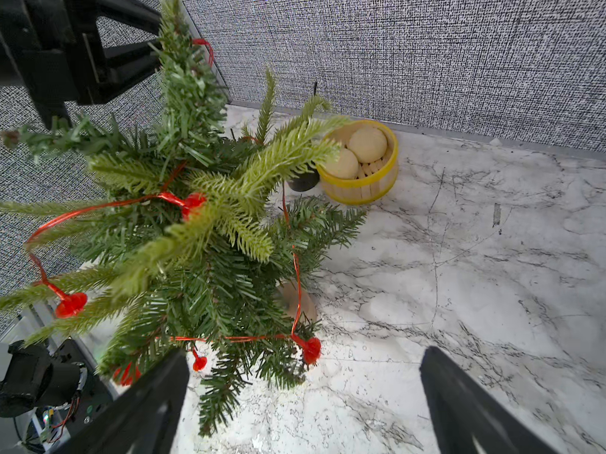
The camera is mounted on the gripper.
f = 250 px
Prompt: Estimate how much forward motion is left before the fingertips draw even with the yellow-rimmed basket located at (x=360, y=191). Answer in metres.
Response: 0.40 m

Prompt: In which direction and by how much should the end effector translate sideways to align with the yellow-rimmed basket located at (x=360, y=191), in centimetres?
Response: 10 cm right

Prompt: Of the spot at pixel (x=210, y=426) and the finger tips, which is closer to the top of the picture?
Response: the finger tips

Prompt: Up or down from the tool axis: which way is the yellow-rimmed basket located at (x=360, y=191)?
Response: down

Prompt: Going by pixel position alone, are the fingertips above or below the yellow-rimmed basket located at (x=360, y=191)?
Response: below

